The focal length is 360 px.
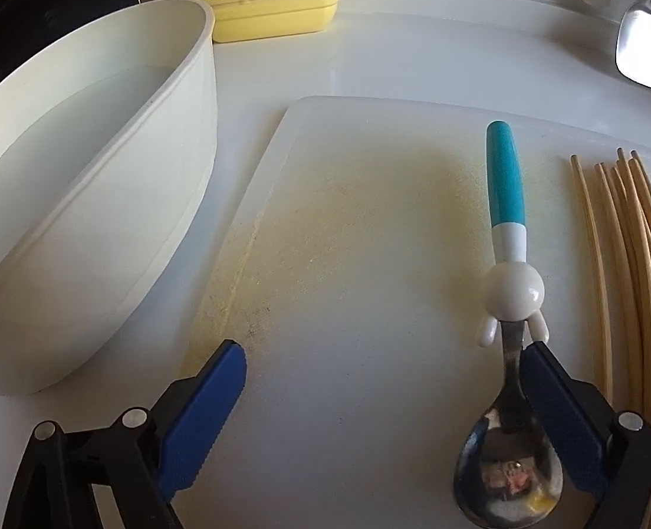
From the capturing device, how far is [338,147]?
17.8 cm

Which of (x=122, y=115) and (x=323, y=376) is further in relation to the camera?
(x=122, y=115)

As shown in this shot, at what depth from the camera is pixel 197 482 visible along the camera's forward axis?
0.337ft

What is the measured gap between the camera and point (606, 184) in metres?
0.140

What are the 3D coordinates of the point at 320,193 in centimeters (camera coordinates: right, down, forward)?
(-0.3, -3.2, 16.1)

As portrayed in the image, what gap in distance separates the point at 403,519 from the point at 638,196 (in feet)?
0.594

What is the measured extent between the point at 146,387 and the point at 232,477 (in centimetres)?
5.3

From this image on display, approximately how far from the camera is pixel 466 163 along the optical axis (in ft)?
0.533

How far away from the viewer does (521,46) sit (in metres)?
0.259

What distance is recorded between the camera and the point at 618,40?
206 mm

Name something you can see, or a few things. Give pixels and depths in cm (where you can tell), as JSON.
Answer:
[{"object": "spoon", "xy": [508, 322], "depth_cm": 11.2}, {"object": "white bowl", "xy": [66, 193]}, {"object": "white cutting board", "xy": [372, 216], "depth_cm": 15.1}]

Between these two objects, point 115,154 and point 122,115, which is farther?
point 122,115

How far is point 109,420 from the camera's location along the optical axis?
0.402 ft

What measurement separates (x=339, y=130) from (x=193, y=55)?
0.091m

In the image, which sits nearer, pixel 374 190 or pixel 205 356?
pixel 205 356

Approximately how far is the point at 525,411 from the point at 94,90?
14.05 inches

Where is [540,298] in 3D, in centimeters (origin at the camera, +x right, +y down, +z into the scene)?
(7.3, 1.3, 10.8)

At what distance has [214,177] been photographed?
0.189 meters
